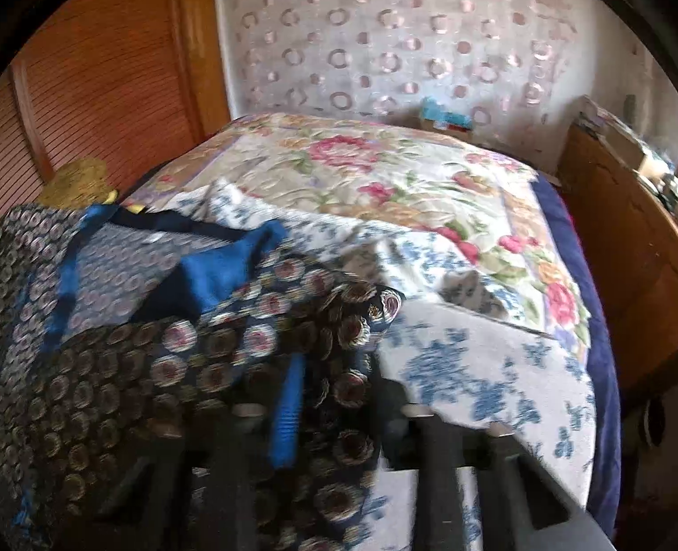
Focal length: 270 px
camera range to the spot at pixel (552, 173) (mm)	1368
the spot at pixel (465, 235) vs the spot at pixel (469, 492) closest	spot at pixel (469, 492)
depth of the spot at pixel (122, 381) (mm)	90
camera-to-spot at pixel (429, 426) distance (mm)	64
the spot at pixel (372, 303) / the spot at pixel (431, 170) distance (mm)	753
